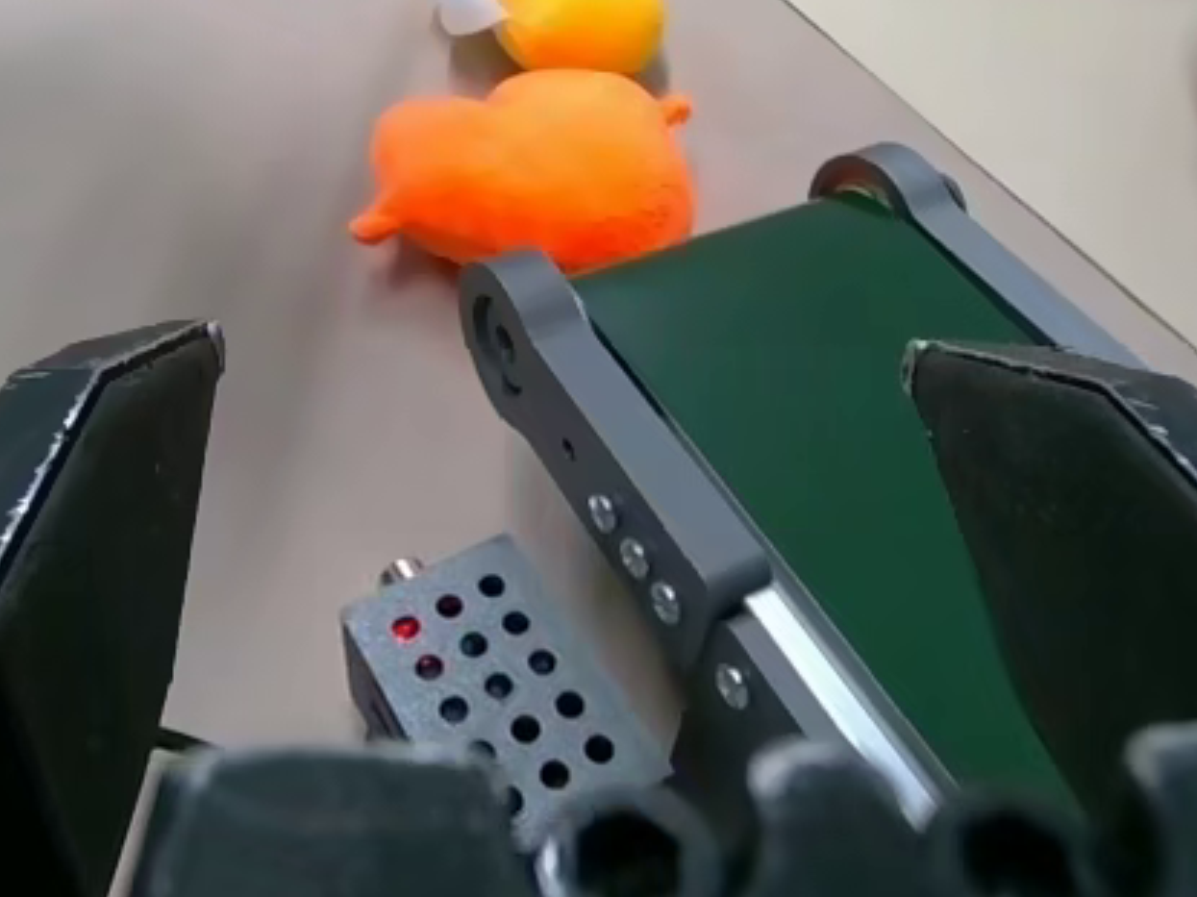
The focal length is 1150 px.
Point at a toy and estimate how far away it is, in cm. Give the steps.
Position in the image: (563, 165)
Endpoints: (372, 157), (691, 178)
Span in pixels = √((691 - 372)² + (178 - 157)²) = 320 px
Actual span ≈ 9.2 cm
Distance from the camera = focal length · actual span / span in pixels = 1150 · 9.2 / 320 = 33.1 cm
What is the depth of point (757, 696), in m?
0.18
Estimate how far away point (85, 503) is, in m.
0.07
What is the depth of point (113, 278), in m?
0.33
